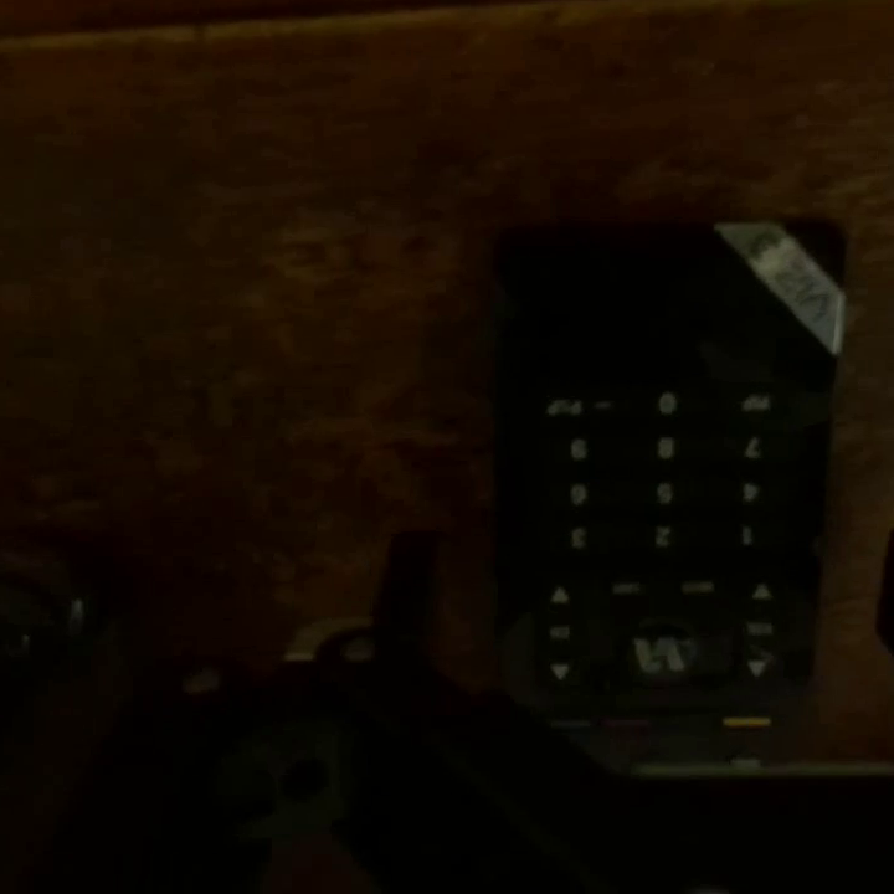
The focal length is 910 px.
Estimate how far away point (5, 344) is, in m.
0.169
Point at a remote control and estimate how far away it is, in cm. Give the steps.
Position in the image: (669, 320)
Opposite edges: (497, 492), (823, 492)
Size in the image = 823 − 497 = 326 px
Real size ≈ 5.3 cm
Depth = focal length × real size / size in the image = 910 × 5.3 / 326 = 14.8 cm
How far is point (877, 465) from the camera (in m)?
0.175
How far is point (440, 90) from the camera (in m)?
0.156
